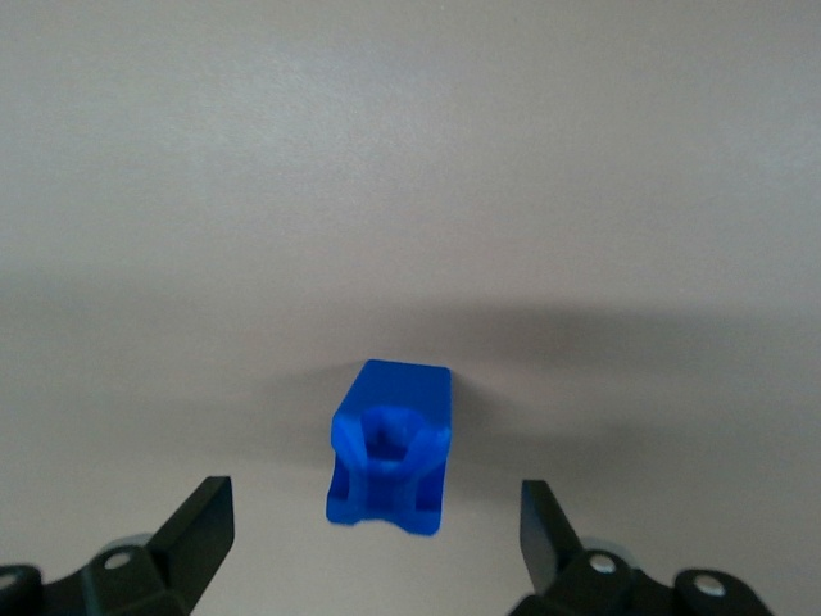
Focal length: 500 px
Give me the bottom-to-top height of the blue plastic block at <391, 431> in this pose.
It's 9.0 centimetres tall.

